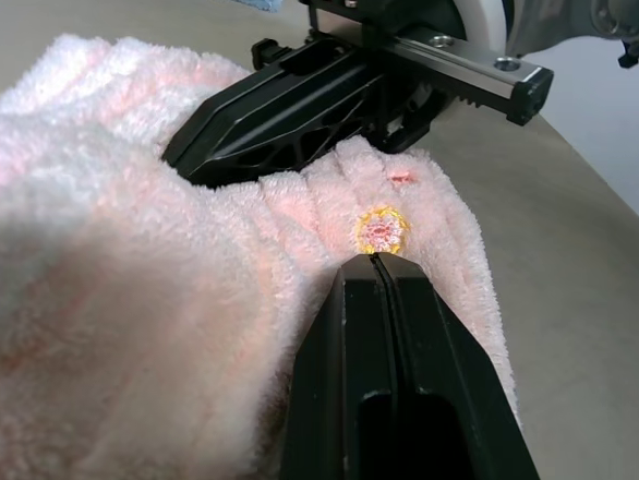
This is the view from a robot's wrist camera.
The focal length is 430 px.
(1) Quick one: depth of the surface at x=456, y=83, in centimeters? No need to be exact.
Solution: 11 cm or so.
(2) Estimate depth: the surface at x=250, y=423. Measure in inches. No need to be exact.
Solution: It's 3 in away.
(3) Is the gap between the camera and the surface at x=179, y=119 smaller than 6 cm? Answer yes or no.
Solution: no
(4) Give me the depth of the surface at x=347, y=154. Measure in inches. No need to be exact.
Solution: That's 5 in.
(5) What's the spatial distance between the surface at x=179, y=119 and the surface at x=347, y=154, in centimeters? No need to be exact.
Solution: Roughly 5 cm in a straight line.
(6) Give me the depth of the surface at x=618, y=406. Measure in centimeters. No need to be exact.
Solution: I'd say 11 cm.
